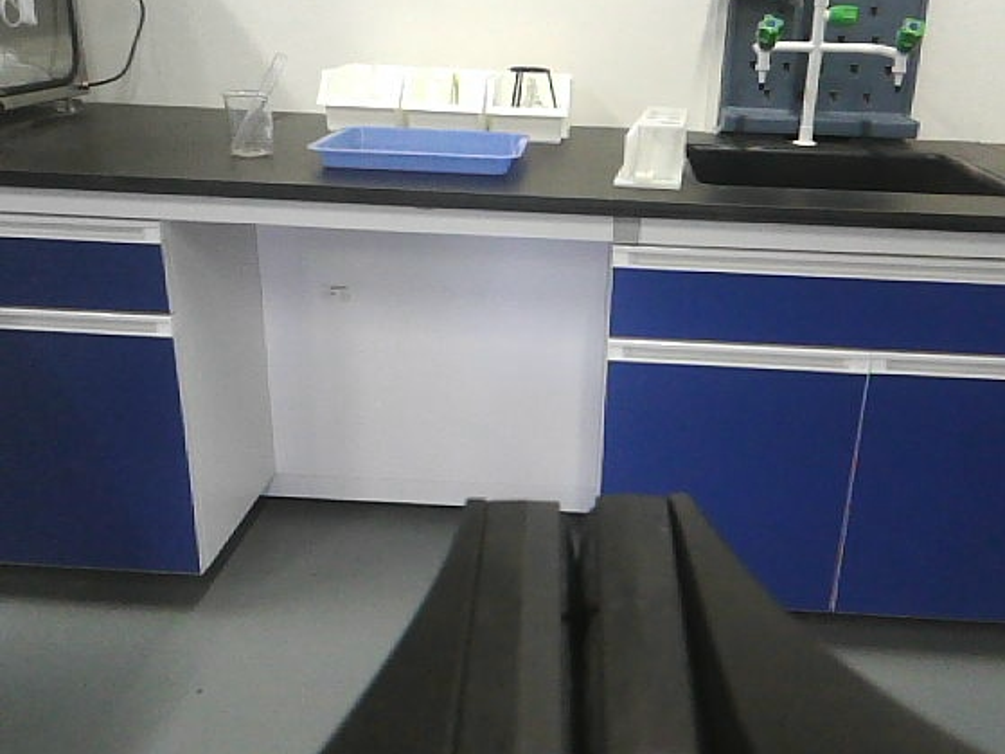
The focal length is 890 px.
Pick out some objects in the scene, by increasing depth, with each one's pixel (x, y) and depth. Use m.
white plastic container: [655, 146]; 1.312 m
blue cabinet: [766, 456]; 1.375 m
blue cabinet: [94, 466]; 1.438 m
blue plastic tray: [360, 146]; 1.551 m
white plastic container: [542, 114]; 1.644 m
white plastic container: [430, 98]; 1.722 m
white plastic container: [353, 94]; 1.735 m

